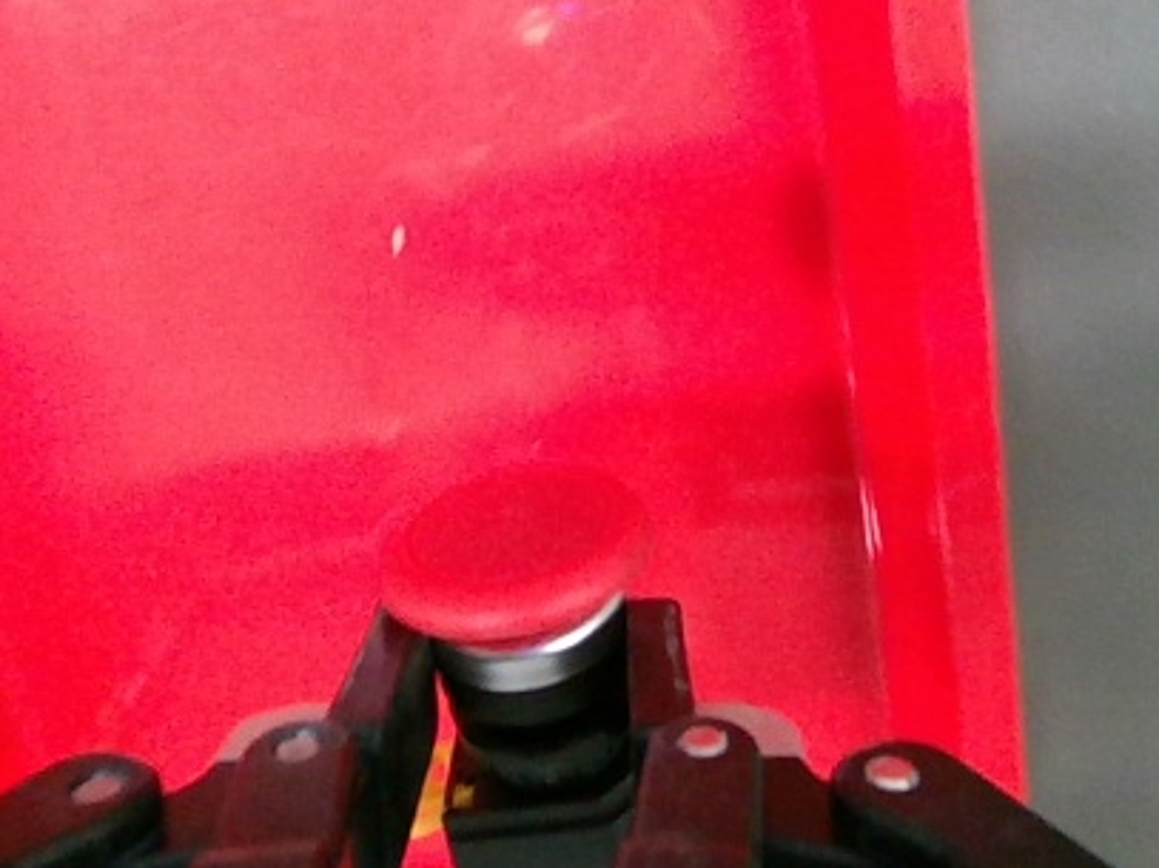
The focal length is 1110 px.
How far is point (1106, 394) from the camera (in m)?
0.254
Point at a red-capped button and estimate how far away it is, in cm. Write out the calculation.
Location: (514, 553)
Opposite edges: (383, 560), (639, 560)
Apparent size = 639 - 383 = 256 px
Real size ≈ 3.4 cm
Depth = focal length * real size / apparent size = 1110 * 3.4 / 256 = 14.7 cm
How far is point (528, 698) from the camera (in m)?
0.140
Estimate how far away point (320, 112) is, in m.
0.232
